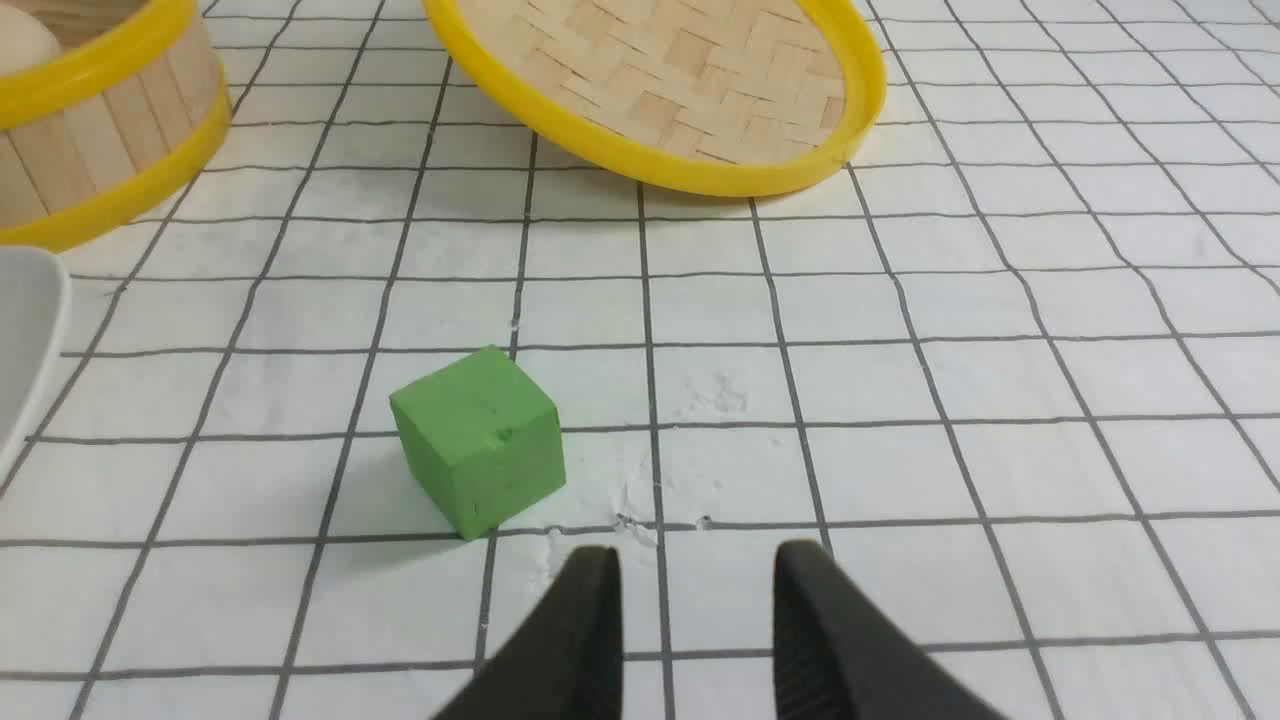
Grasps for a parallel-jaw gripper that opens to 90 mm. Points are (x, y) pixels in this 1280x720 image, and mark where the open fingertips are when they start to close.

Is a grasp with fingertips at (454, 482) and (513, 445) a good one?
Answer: No

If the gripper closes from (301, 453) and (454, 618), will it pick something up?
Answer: No

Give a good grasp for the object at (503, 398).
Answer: [[395, 514], [564, 418]]

